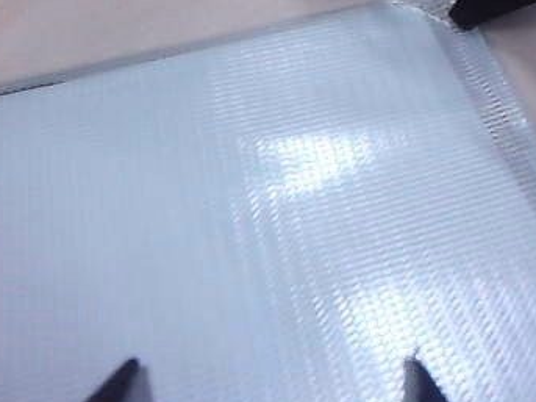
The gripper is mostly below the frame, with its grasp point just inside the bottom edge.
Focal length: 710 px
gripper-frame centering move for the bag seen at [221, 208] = 36 millimeters to the left, 80 millimeters down
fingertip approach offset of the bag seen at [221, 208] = 140 millimeters
